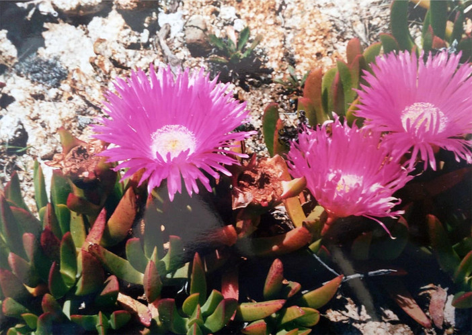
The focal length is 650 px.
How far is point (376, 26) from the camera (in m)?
0.374
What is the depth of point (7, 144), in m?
0.358
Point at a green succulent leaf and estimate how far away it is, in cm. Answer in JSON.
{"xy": [442, 246], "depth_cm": 31.9}
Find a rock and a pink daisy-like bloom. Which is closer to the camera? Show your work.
Rock: pixel (197, 36), depth: about 37.6 cm
Pink daisy-like bloom: pixel (172, 128), depth: about 31.3 cm
Comparison: 31.3 < 37.6
Answer: pink daisy-like bloom
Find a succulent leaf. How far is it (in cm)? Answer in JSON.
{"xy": [120, 219], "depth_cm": 30.9}
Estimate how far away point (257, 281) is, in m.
0.318
